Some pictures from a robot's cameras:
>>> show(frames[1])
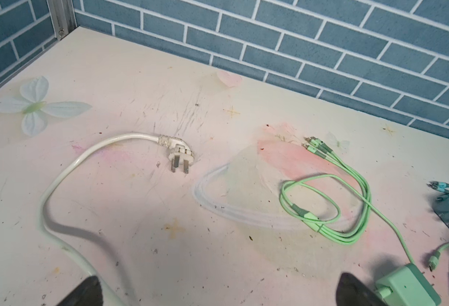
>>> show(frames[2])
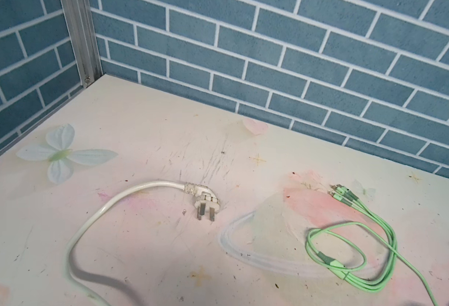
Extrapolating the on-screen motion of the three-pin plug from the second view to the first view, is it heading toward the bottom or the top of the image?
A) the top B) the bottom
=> A
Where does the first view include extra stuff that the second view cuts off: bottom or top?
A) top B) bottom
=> B
